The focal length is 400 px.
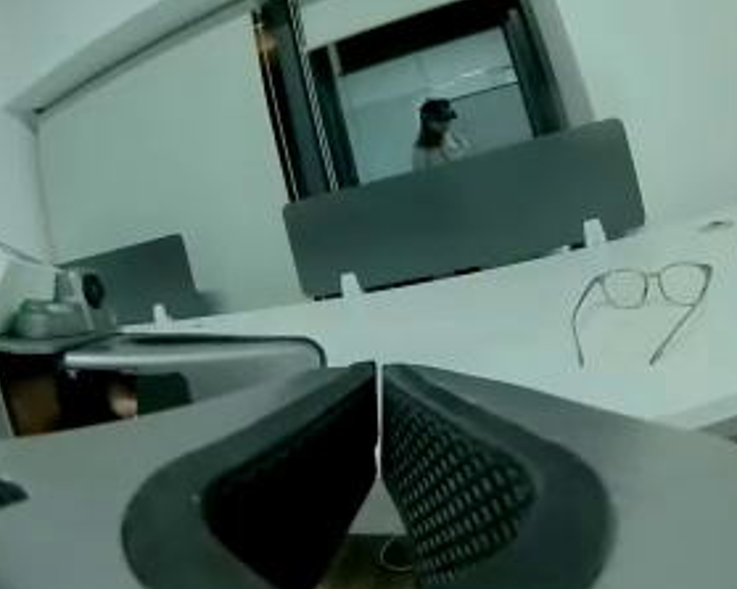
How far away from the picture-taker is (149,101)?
1277mm

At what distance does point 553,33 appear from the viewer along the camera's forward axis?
832 millimetres

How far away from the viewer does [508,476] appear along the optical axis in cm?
7.6

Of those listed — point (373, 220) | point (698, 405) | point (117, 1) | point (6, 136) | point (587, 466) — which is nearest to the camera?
point (587, 466)

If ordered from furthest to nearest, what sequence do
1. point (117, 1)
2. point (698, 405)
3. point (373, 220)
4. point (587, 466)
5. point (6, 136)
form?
point (6, 136) > point (117, 1) > point (373, 220) > point (698, 405) > point (587, 466)

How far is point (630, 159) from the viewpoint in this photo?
0.721 meters

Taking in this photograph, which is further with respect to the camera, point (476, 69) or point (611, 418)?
point (476, 69)

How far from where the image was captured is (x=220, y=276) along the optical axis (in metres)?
1.362

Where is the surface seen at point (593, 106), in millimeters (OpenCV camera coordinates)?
(530, -405, 779)

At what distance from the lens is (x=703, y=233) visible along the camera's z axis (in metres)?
0.627

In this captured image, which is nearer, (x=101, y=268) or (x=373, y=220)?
(x=373, y=220)

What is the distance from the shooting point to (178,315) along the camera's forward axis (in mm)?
1199

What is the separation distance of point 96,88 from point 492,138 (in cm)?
164.6

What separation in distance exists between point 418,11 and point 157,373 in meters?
1.240

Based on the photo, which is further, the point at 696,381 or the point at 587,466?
the point at 696,381

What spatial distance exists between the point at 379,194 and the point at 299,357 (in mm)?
771

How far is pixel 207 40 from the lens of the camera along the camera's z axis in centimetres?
115.3

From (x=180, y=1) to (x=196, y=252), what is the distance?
34.85 inches

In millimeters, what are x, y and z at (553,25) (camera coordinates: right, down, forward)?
(492, -667, 811)

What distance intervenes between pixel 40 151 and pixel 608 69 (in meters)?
2.288

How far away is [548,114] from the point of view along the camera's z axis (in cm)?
104.3

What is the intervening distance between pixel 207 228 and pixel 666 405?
134.5 cm

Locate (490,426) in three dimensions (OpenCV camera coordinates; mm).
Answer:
(26, 30, 89)
